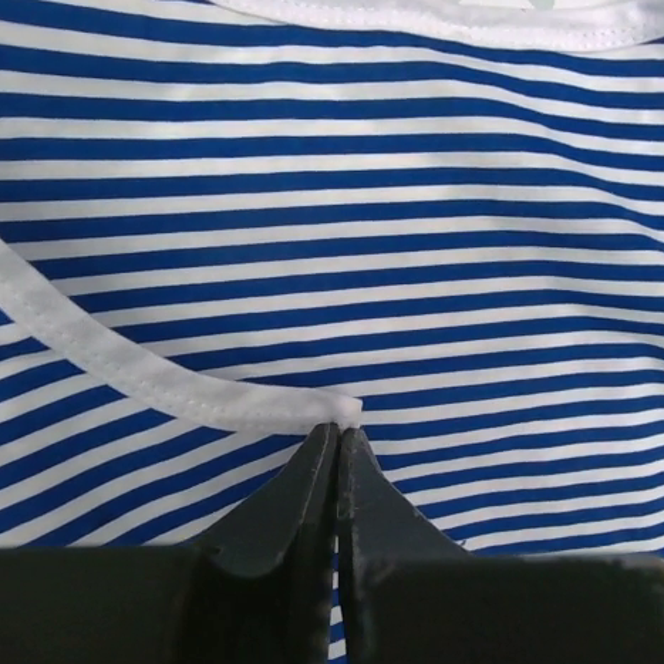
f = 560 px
the striped cloth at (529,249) left/right of gripper: right
